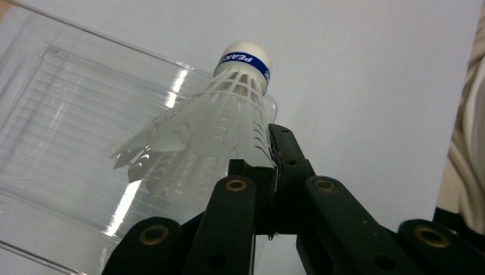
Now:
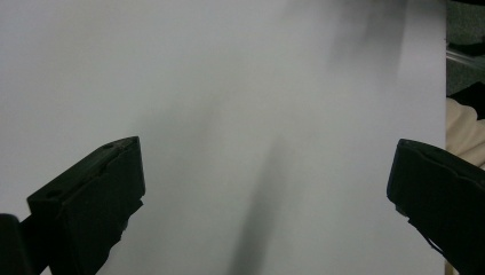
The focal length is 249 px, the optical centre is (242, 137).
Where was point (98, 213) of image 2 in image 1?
on the gripper
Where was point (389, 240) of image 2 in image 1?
[429, 72]
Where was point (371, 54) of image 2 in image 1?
out of view
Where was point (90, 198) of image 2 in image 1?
on the gripper
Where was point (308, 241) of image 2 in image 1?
[375, 70]
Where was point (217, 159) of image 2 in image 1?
[314, 18]
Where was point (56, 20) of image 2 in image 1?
out of view
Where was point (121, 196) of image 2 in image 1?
on the gripper
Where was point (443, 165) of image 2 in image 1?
on the gripper
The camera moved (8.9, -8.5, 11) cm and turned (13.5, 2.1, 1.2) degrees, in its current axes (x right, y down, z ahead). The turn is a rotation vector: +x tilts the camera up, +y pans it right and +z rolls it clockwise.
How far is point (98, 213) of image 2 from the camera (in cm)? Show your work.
Match in image 1: it moves with the camera, so can't triangulate
Estimated depth ≈ 6.6 cm
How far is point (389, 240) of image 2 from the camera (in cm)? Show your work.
Match in image 1: (429, 72)
Lens distortion: small
Without the rotation = (429, 72) rotated by (-13.5, -2.1, -1.2) degrees = (409, 129)
Shift in y = 129 - 240 = -111 px
Pixels from centre = 129 - 137 = -8 px
Depth = (focal length × move down - pixels from centre × move ahead) / shift = (249 × (-8.5) - (-8) × 11) / (-111) = (-2116.5 - (-88)) / (-111) = -2028.5 / (-111) = 18.3 cm
